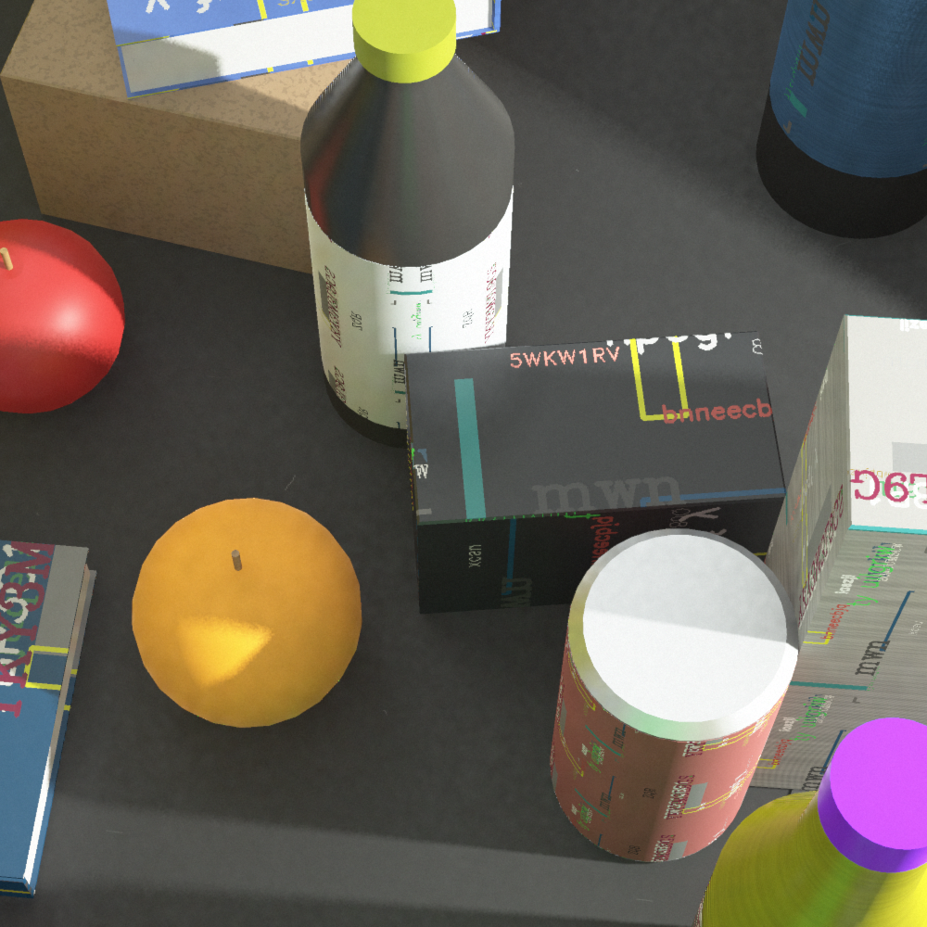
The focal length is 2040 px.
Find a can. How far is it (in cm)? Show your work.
Pixel: (668, 691)
Edge pixels: (560, 681), (778, 710)
Apparent size = √((778 − 560)² + (710 − 681)²) = 220 px
True size ≈ 6.6 cm
Distance from the camera = focal length × true size ÷ apparent size = 2040 × 6.6 ÷ 220 = 61.2 cm
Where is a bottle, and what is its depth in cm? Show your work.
Pixel: (404, 209)
Edge pixels: (308, 224), (511, 224)
Apparent size = 511 − 308 = 203 px
True size ≈ 6.5 cm
Distance from the camera = focal length × true size ÷ apparent size = 2040 × 6.5 ÷ 203 = 65.3 cm
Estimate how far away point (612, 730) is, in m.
0.580
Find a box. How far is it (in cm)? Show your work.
Pixel: (581, 459)
Edge pixels: (409, 484), (779, 458)
Apparent size = √((779 − 409)² + (484 − 458)²) = 371 px
True size ≈ 12.1 cm
Distance from the camera = focal length × true size ÷ apparent size = 2040 × 12.1 ÷ 371 = 66.5 cm
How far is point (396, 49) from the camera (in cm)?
57.7
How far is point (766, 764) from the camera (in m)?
0.663
